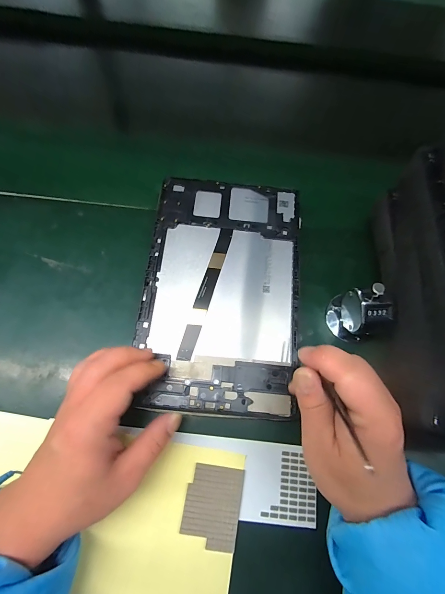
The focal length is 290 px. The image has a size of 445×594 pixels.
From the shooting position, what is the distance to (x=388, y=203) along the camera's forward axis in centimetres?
30.0

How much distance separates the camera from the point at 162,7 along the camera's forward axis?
77.1 centimetres

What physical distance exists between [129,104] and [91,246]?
640 mm

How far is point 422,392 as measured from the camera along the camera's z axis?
0.707 feet

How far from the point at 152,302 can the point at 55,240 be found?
0.468 feet

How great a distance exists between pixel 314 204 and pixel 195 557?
1.021 m

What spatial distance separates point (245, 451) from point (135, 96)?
2.869ft

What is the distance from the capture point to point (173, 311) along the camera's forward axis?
27.2 cm

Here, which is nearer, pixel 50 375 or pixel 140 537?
pixel 140 537

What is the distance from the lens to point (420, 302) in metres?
0.236

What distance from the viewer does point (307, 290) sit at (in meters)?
0.319

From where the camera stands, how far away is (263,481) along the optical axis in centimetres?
24.5

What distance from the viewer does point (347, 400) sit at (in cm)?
16.9

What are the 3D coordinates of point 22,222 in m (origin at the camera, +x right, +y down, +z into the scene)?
(-0.226, -0.082, 0.327)

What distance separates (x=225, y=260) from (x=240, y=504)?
0.735 ft

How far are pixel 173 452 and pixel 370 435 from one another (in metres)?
0.166

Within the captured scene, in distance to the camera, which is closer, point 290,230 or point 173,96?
point 290,230

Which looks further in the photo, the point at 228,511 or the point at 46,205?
the point at 46,205

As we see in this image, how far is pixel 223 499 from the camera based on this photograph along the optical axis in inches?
9.36

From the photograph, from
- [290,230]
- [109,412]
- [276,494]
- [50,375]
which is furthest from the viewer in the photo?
[290,230]

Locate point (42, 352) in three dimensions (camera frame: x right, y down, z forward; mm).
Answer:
(-175, 56, 275)

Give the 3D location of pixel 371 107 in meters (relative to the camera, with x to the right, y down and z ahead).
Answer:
(0.407, -0.511, 0.822)

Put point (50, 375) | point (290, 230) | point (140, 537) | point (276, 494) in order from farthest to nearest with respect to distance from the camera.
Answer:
1. point (290, 230)
2. point (50, 375)
3. point (276, 494)
4. point (140, 537)
